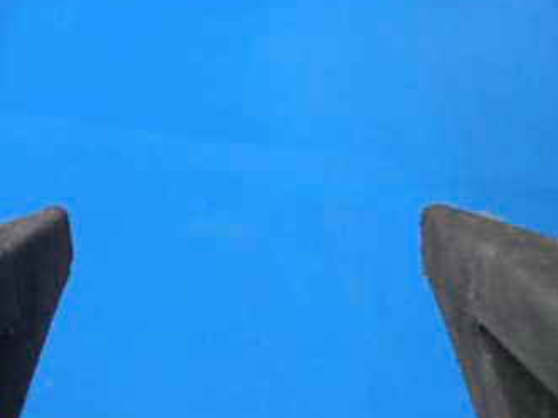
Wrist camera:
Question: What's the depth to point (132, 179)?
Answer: 54.1 cm.

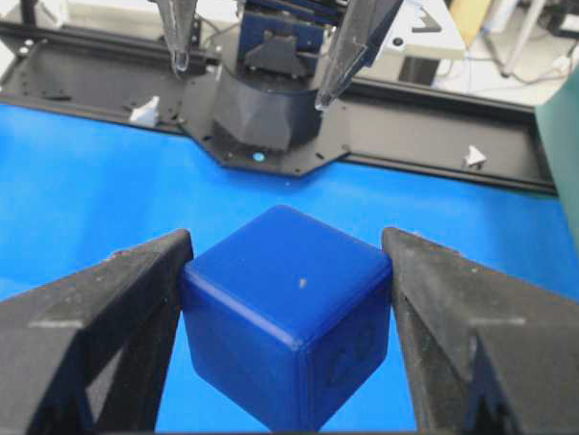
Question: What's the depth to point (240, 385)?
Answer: 14.8 cm.

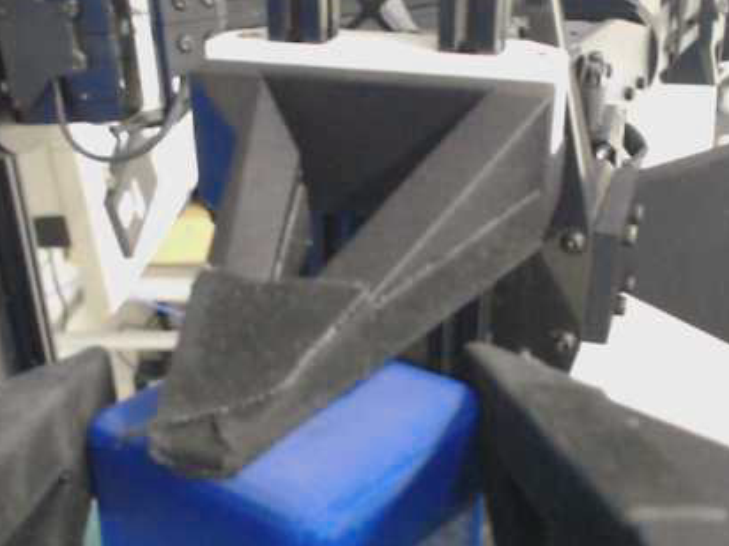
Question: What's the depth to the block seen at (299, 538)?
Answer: 12.5 cm.

